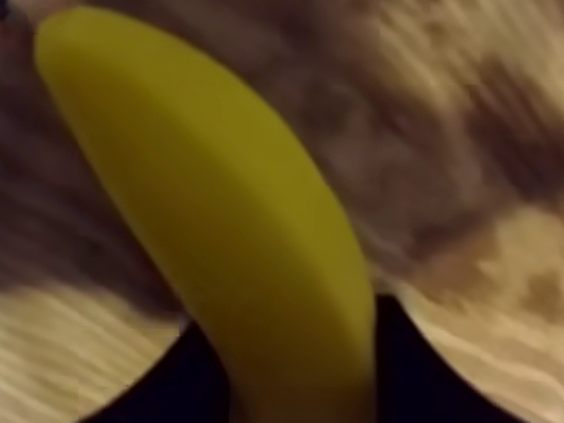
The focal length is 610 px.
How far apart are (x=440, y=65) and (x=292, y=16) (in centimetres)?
3.6

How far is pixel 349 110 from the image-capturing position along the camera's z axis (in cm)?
13.2

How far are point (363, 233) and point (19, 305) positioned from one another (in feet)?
0.284

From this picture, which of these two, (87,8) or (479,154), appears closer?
(87,8)

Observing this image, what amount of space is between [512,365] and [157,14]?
155 mm

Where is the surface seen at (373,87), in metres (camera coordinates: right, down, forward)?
(0.020, -0.027, 0.130)

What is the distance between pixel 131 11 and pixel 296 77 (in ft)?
0.122

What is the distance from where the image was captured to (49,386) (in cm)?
15.2

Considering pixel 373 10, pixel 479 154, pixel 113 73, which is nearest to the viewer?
pixel 113 73

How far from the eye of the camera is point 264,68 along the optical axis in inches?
4.84

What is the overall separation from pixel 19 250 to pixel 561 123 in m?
0.136

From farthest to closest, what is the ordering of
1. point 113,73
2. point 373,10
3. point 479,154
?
point 479,154 → point 373,10 → point 113,73

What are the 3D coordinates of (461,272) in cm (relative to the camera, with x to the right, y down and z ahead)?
(4.9, 1.7, 16.3)

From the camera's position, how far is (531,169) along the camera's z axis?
150 millimetres

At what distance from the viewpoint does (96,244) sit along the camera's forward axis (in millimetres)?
137

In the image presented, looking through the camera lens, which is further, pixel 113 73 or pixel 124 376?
pixel 124 376

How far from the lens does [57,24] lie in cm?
10.0

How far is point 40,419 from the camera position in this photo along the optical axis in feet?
0.512

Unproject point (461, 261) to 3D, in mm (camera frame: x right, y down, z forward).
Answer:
(49, 14, 161)

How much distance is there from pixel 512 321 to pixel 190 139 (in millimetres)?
128

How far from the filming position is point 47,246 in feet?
0.435

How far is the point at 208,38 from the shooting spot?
117 millimetres

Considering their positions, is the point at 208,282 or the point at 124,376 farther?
the point at 124,376
